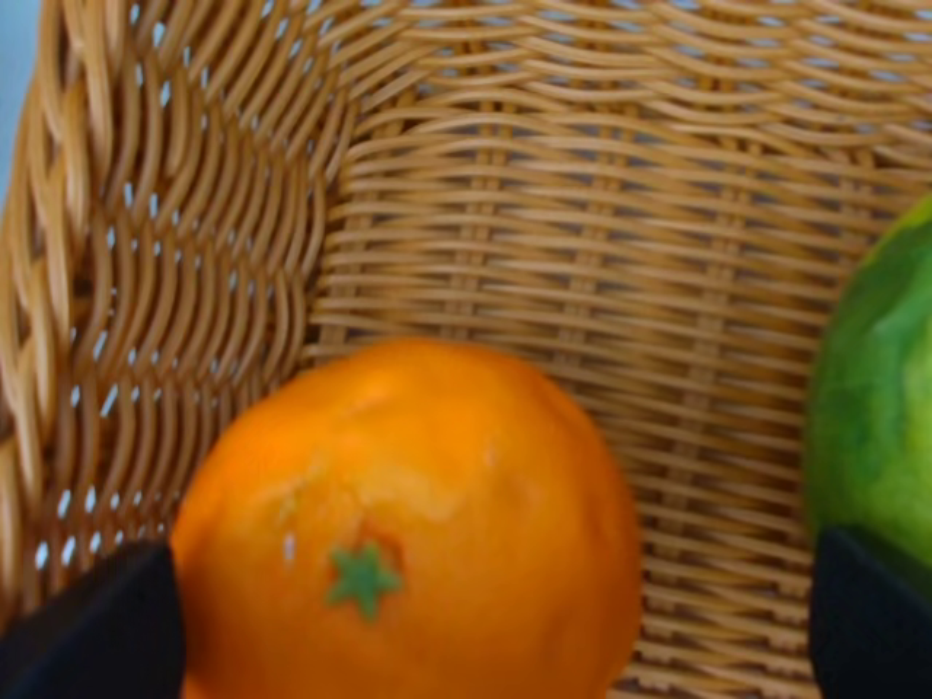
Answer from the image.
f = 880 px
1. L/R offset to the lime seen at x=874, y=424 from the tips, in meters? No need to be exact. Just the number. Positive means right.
0.06
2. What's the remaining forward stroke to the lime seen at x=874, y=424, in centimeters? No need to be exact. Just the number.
3
